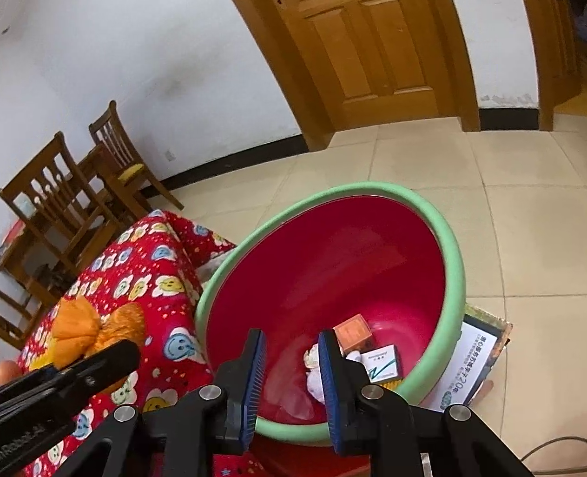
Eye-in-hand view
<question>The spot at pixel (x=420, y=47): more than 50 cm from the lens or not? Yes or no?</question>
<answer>yes</answer>
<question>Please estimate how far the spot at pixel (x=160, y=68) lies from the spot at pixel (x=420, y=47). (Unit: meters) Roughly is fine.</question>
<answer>They're about 1.54 m apart.</answer>
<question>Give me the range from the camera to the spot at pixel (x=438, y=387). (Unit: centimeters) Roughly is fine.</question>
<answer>Roughly 32 cm.</answer>
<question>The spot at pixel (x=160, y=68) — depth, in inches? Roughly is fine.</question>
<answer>I'd say 58 in.</answer>
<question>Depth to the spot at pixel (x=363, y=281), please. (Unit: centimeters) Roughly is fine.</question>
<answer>About 38 cm from the camera.</answer>
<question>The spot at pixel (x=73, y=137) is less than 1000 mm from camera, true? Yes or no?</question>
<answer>no</answer>
